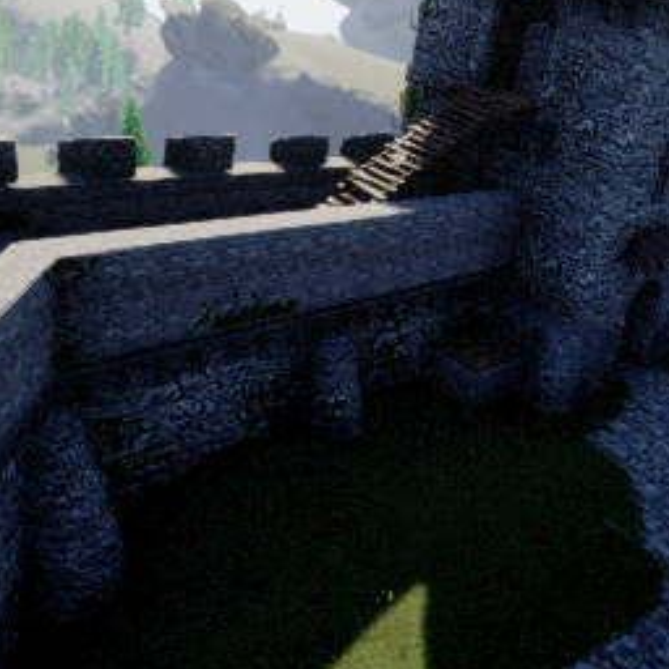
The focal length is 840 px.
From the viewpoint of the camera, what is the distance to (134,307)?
2059 cm

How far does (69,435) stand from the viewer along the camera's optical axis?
67.0ft

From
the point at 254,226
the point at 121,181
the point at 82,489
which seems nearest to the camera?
the point at 82,489

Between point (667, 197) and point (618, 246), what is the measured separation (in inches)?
127

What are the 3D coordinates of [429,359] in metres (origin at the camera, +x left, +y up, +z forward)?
(-3.52, -0.89, 29.62)

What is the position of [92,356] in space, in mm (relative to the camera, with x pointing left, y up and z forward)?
(5144, -553, 20436)

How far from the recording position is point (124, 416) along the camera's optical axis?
22356 millimetres

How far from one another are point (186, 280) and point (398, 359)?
32.1ft

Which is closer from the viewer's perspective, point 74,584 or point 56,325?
point 56,325

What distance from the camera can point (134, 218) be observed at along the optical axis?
24459 mm

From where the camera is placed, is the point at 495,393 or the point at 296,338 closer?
the point at 296,338

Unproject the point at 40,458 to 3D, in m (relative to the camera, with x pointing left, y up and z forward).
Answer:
(6.19, -2.79, 20.19)

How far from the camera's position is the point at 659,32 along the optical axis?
2475cm

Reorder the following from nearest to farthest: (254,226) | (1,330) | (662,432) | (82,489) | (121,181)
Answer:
1. (1,330)
2. (82,489)
3. (254,226)
4. (121,181)
5. (662,432)

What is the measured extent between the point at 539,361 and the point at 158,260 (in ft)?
47.6

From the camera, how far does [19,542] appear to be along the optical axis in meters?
20.5

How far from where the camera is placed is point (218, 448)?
2499 cm

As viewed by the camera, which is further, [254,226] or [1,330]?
[254,226]

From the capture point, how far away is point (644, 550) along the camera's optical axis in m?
22.2

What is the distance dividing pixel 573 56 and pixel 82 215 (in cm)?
1569

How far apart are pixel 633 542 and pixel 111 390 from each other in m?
14.4

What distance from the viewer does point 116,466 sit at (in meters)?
22.9

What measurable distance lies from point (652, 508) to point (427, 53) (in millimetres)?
18493
